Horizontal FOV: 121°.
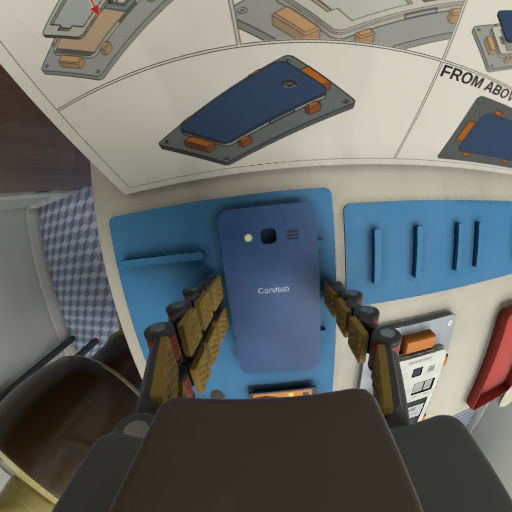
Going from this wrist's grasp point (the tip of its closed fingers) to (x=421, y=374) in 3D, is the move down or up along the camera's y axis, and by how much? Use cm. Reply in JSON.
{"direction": "down", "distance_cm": 7.6}

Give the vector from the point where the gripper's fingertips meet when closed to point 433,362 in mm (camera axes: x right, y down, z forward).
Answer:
(153, 64, 5)

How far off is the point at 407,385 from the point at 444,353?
0.047 metres

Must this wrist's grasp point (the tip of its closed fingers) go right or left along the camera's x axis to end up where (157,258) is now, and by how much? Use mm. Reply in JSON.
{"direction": "left", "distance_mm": 89}

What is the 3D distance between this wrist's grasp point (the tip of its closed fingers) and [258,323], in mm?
26

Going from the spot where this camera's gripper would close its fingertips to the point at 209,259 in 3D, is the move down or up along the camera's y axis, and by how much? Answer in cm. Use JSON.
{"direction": "up", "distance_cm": 3.3}

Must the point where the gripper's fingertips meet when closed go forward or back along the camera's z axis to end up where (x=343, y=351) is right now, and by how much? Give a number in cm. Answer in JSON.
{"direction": "forward", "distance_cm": 3.5}

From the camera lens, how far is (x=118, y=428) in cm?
4.5

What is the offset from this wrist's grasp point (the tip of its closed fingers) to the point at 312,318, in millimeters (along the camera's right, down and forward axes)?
(30, 12, 14)

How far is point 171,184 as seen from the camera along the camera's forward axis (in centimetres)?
17.5

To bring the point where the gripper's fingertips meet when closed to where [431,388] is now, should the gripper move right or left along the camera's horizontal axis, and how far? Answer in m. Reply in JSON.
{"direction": "right", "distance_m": 0.167}

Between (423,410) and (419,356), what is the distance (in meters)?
0.092

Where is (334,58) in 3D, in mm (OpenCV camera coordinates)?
(35, -89, 80)

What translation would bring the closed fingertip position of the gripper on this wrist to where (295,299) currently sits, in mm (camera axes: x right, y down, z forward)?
(16, -3, 11)

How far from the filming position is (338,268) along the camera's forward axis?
7.18 inches

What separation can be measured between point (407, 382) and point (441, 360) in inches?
1.58

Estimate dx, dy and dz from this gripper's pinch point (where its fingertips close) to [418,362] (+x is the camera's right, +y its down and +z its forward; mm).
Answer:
(133, 60, 5)

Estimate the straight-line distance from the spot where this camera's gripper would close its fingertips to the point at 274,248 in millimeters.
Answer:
41

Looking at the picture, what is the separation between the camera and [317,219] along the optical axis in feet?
0.568

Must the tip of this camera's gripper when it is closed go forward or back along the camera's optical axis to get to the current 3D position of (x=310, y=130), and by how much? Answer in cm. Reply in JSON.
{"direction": "back", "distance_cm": 3.7}
